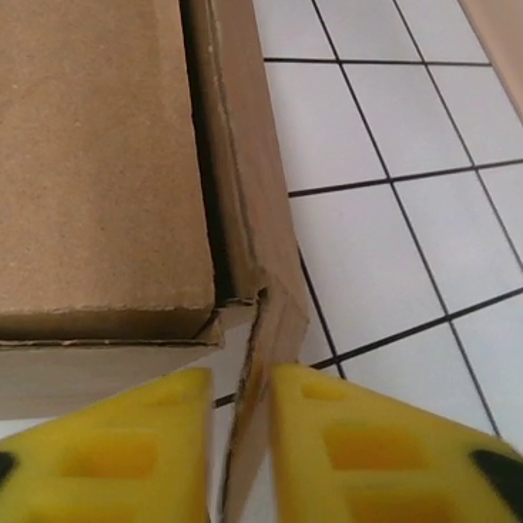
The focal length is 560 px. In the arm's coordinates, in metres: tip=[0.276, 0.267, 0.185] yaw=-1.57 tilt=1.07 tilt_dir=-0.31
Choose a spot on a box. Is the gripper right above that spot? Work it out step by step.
Box: pixel (120, 231)
Where the gripper would land: (30, 465)
Error right in the image ≈ -0.016 m (measured in the arm's xy plane; from this camera angle, the point appears right of the landing spot)
Error up in the image ≈ 0.038 m
Image right, in the arm's axes = (cos(yaw), sin(yaw)) = (cos(-1.57), sin(-1.57)) = (0.001, -1.000)
Image up, in the arm's axes = (-sin(yaw), cos(yaw)) = (1.000, 0.001)
Move = error right * image right + error up * image up = -0.016 * (0.001, -1.000) + 0.038 * (1.000, 0.001) = (0.038, 0.016) m
Target = tip + move = (0.276, 0.267) + (0.038, 0.016) = (0.314, 0.283) m
Length of the move = sqrt(0.038^2 + 0.016^2) = 0.041 m
Lined up (within 0.02 m)? 0.041 >= 0.02, so no
